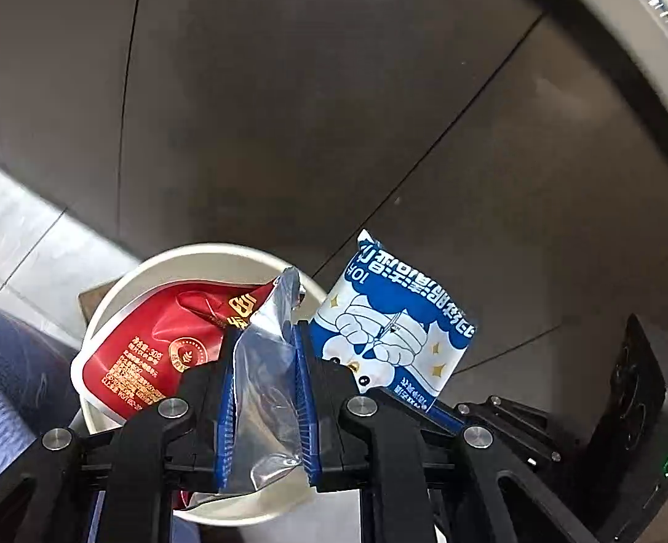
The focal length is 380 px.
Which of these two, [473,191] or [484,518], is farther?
[473,191]

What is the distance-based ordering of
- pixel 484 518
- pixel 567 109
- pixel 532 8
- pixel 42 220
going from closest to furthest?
1. pixel 484 518
2. pixel 532 8
3. pixel 567 109
4. pixel 42 220

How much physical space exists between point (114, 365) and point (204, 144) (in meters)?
0.362

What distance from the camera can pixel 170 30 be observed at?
307 mm

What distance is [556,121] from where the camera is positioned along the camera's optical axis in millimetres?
292

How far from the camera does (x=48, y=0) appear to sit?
274mm

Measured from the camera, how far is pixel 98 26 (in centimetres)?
30.7

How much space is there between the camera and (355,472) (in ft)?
0.223

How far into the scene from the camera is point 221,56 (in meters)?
0.326

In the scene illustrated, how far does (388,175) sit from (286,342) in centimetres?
32.6

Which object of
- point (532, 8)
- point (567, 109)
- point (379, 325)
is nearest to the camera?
point (379, 325)

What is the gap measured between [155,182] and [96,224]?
26.6 cm

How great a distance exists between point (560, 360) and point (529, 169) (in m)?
0.404

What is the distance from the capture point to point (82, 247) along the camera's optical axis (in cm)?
66.6

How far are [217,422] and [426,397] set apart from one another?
0.122m

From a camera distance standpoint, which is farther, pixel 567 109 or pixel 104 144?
pixel 104 144

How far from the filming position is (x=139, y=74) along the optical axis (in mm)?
357

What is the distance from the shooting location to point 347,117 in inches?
13.93

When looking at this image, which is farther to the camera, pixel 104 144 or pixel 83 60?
pixel 104 144

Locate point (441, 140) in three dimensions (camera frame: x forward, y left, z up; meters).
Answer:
(0.347, -0.109, 0.125)

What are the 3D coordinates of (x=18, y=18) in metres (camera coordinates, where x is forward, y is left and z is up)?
(0.292, 0.422, 0.353)

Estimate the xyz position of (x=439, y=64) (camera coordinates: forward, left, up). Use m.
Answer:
(0.287, -0.099, 0.176)

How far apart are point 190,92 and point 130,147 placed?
0.160 metres
